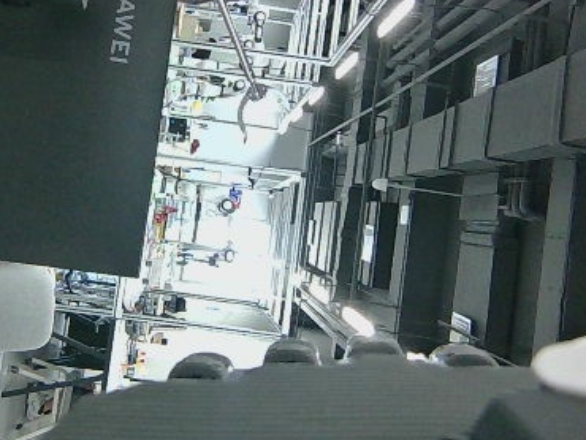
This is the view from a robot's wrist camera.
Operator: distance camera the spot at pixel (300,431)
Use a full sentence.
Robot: The range from the camera to the spot at pixel (300,431) is 4 in.
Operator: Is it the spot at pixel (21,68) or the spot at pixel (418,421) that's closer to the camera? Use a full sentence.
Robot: Checking the spot at pixel (21,68) against the spot at pixel (418,421), the one with less depth is the spot at pixel (418,421).
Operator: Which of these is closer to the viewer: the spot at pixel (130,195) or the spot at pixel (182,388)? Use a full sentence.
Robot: In the depth comparison of the spot at pixel (130,195) and the spot at pixel (182,388), the closer one is the spot at pixel (182,388).
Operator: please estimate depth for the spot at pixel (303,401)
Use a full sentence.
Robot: As far as I can tell, the spot at pixel (303,401) is 4 in from the camera.
